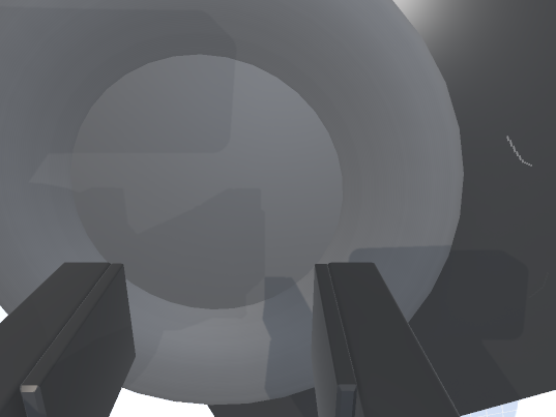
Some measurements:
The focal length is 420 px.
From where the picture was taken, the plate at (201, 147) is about 16 cm away.
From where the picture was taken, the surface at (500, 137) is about 16 cm away.
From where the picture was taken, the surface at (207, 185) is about 17 cm away.
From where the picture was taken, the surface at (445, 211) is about 16 cm away.
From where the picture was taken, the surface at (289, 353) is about 19 cm away.
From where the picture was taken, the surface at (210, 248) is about 18 cm away.
